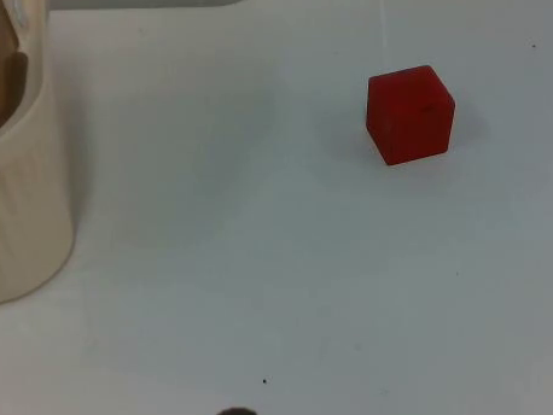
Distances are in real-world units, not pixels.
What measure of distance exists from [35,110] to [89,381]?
16.0 centimetres

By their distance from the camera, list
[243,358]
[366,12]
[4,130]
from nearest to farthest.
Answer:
[4,130], [243,358], [366,12]

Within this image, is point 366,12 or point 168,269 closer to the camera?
point 168,269

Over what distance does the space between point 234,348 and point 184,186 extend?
0.154 m

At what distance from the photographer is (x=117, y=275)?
0.497 m

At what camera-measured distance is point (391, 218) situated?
52.4cm

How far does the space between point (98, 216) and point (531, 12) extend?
44.6cm

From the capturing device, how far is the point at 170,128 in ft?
1.990

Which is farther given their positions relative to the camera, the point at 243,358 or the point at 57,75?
the point at 57,75

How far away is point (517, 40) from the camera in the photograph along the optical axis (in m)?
0.674

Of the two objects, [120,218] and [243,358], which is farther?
[120,218]

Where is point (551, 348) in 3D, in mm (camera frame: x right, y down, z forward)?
(166, 85, 440)

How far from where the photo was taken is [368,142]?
0.583 metres

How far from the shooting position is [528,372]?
42.9cm

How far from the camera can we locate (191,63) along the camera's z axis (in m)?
0.670

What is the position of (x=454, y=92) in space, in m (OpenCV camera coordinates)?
(0.149, -0.096, 0.625)

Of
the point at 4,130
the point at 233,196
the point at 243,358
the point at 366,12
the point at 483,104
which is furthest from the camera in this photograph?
the point at 366,12

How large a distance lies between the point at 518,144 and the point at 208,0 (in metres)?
0.357

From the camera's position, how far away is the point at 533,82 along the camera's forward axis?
629 mm

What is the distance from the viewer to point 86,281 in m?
0.494

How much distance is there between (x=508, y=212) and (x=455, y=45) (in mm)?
212

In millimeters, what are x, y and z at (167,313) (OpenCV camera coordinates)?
(-70, 68, 472)

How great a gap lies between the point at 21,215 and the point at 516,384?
12.10 inches
